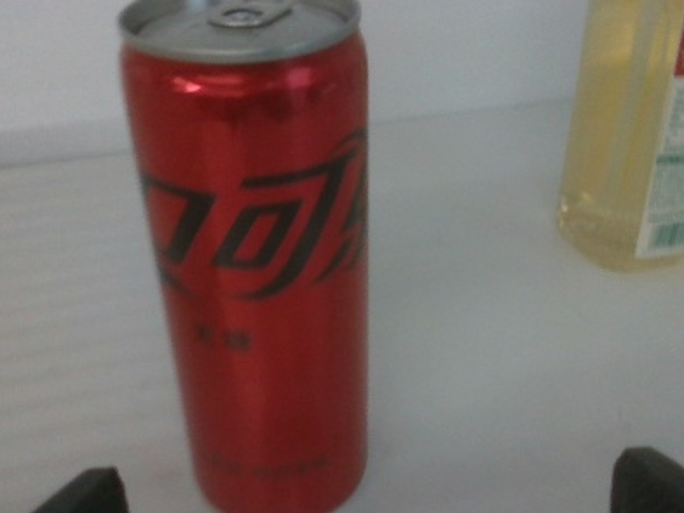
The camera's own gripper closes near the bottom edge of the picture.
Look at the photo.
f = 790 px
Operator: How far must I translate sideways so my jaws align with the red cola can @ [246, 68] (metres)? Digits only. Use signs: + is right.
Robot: -0.024
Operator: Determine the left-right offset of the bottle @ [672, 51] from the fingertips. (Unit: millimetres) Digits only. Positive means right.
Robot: 117
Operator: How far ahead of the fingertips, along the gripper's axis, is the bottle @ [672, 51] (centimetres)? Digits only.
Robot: 21.1
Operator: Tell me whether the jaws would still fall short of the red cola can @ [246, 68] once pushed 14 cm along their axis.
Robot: no
